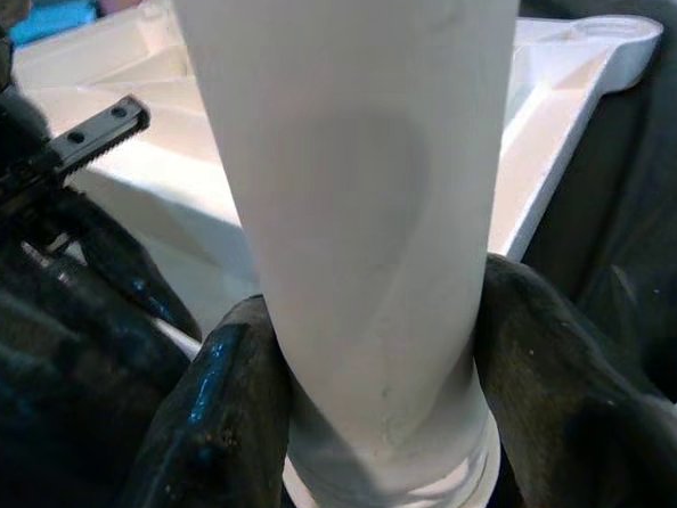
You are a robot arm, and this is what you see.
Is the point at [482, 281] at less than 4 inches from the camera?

Yes

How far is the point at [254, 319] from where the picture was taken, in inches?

3.0 inches

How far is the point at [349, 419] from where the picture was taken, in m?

0.077 meters

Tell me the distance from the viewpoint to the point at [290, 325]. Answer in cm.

6.9 centimeters

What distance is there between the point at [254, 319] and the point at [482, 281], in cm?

3.7 centimeters

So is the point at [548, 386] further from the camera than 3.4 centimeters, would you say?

Yes

